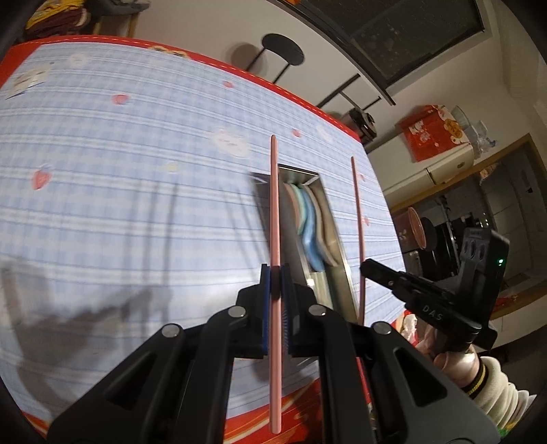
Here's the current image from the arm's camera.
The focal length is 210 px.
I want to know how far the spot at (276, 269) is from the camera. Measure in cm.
It's 12.3 centimetres away.
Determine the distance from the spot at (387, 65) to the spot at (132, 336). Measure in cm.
Roughly 201.8 centimetres.
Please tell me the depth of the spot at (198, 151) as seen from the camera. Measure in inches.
Roughly 10.5 inches from the viewpoint.
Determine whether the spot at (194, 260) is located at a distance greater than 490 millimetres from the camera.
no
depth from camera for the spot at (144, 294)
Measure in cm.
16.7 centimetres, roughly.
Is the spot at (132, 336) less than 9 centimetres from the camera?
no
